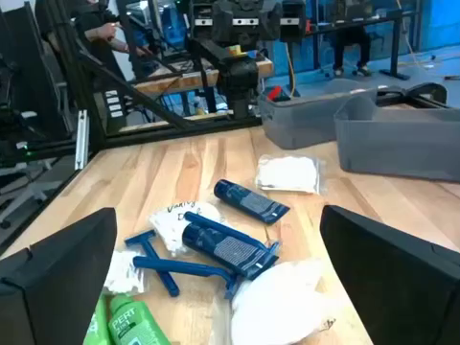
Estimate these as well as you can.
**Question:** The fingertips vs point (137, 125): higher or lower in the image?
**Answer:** Lower.

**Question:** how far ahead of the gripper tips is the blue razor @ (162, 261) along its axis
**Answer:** About 174 millimetres.

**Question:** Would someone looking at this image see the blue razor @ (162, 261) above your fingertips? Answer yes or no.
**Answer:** No.

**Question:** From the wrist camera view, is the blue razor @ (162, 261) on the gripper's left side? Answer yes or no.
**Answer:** Yes.

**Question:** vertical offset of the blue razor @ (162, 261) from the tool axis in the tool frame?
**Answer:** 145 millimetres down.

